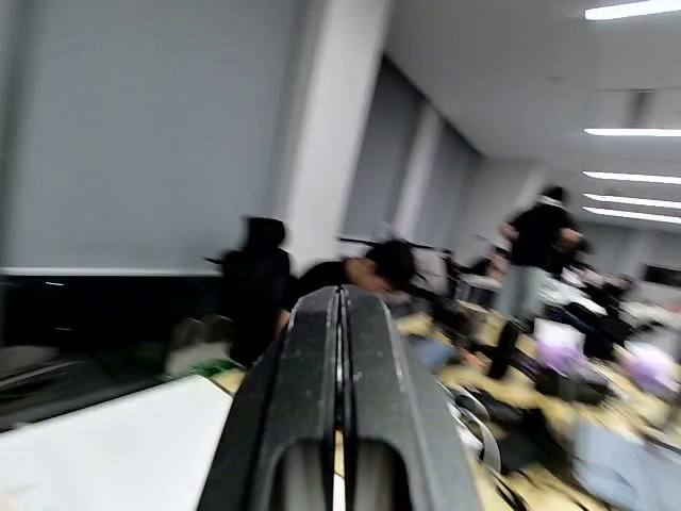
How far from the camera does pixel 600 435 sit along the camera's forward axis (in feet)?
2.605

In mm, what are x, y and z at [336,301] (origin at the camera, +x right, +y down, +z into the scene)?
(-1, 7, 84)

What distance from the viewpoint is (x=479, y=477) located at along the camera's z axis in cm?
59.4

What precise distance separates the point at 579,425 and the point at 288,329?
1049 mm

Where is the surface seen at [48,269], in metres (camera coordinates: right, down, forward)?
(-1.102, -0.017, 1.217)

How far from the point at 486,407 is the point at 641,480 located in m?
0.313

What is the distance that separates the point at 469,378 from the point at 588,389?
0.350m

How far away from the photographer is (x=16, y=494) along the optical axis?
0.397 metres

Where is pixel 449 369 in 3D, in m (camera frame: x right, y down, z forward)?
(0.357, 0.313, 1.055)

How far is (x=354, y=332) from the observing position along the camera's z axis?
70mm

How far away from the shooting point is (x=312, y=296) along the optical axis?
0.085 meters

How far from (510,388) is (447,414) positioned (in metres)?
1.132

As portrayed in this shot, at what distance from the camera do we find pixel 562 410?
0.925 meters

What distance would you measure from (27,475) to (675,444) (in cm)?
139.4

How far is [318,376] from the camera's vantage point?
0.207 ft

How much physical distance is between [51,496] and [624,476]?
3.272 ft

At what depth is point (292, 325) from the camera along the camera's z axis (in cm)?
7.3

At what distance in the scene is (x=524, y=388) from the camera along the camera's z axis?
1.035 meters
